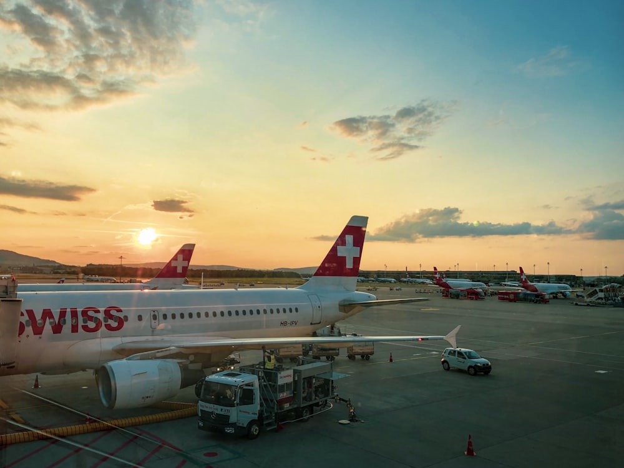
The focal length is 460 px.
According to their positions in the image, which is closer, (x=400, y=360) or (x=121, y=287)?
(x=400, y=360)

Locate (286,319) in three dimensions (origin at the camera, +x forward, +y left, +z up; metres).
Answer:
(29.59, 1.64, -5.52)

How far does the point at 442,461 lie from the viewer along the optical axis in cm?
1534

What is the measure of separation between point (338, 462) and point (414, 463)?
8.20 ft

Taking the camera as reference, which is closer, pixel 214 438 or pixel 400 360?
pixel 214 438

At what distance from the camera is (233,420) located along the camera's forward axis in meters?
16.9

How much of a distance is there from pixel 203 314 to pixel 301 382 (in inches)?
346

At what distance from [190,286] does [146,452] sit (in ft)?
140

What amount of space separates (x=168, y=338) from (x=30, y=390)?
8.10 meters

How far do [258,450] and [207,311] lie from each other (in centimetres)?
1126

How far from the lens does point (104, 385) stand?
1850 cm

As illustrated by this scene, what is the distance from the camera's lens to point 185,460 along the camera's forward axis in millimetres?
15211

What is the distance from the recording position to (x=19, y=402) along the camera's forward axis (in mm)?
22000

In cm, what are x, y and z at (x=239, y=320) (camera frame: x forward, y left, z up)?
(2727, 434, -516)

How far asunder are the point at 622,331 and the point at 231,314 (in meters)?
45.4

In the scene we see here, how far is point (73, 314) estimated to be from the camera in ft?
71.9

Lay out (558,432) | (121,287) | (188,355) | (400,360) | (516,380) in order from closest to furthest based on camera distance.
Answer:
(558,432)
(188,355)
(516,380)
(400,360)
(121,287)

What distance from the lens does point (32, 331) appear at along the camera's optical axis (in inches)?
816

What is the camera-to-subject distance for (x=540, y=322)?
57938 millimetres

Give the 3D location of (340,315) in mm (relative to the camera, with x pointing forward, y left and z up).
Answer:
(32438, -2015, -5780)

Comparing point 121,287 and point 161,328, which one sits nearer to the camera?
point 161,328

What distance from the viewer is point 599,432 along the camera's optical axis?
728 inches

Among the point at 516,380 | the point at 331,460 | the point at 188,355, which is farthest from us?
the point at 516,380
